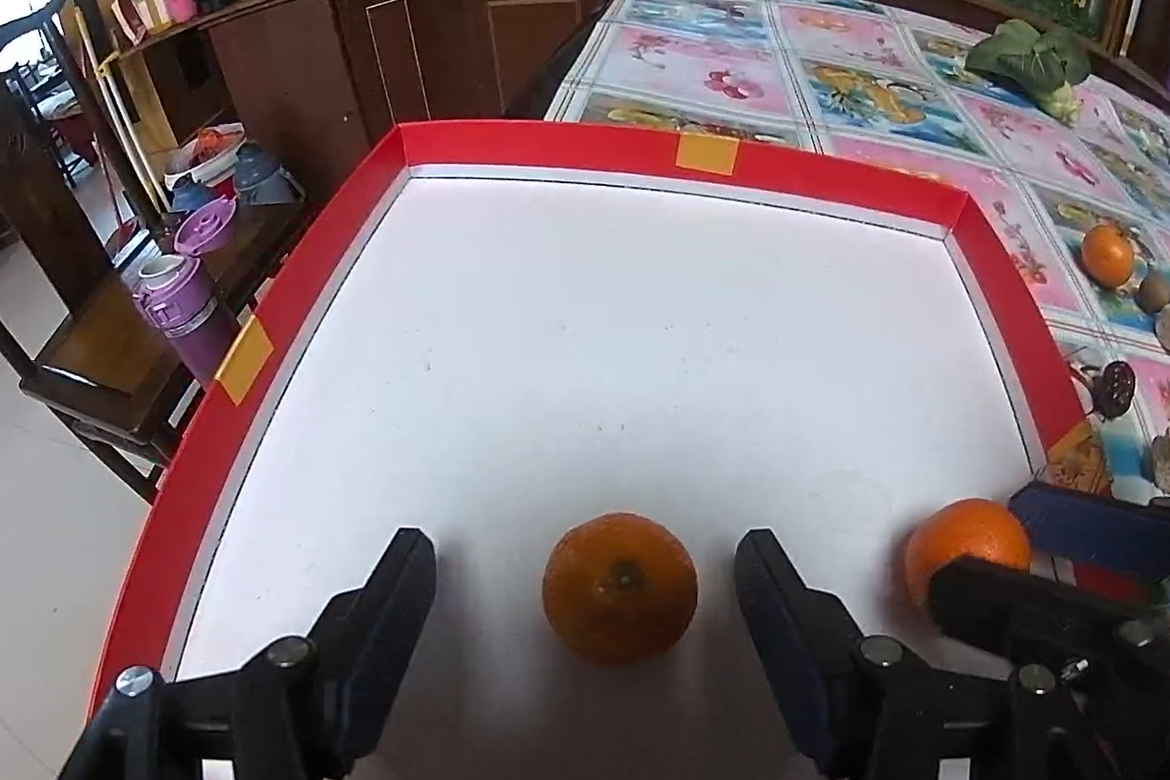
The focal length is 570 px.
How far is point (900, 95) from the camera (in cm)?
34.2
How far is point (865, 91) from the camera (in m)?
0.34
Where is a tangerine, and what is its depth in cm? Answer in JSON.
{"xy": [619, 588], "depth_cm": 10.3}
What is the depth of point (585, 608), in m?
0.10
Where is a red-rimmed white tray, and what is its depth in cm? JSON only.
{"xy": [527, 328], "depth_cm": 18.0}
